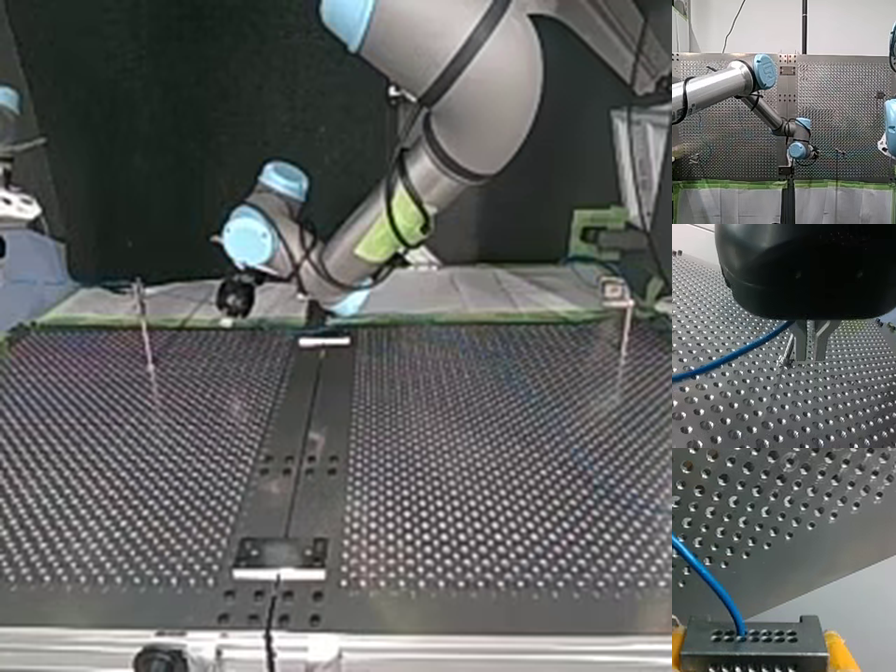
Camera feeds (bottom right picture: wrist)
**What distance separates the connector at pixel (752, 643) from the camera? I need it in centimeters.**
11.5 cm

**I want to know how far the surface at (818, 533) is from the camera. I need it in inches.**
14.1 in

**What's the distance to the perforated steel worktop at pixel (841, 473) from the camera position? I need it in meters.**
0.334 m

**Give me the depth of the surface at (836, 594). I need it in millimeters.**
404 mm

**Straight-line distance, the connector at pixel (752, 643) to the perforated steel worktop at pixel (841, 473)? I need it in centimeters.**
24.4 cm

